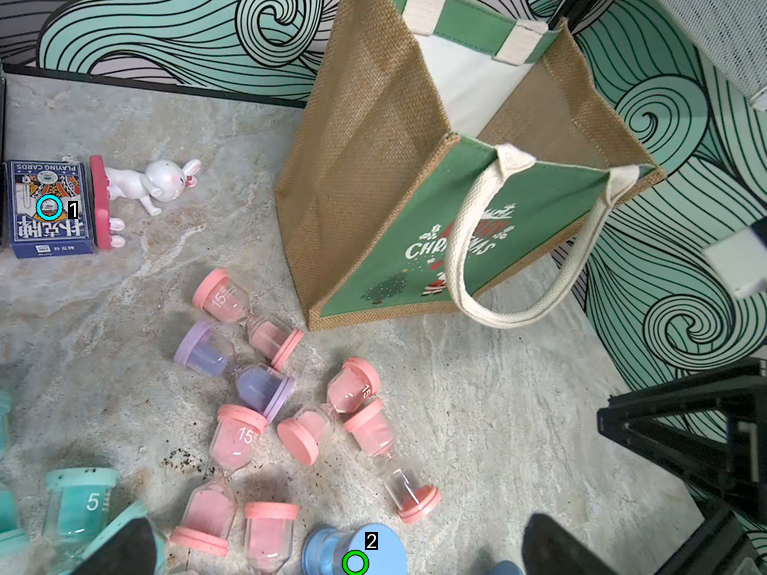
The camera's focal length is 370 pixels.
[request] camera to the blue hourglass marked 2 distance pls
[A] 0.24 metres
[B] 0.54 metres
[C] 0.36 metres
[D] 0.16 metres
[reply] A
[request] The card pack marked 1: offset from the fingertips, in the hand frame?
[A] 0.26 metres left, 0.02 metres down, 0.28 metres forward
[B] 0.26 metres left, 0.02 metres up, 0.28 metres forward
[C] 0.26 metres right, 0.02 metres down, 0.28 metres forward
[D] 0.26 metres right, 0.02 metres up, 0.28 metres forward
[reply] B
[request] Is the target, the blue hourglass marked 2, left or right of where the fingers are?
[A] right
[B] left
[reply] A
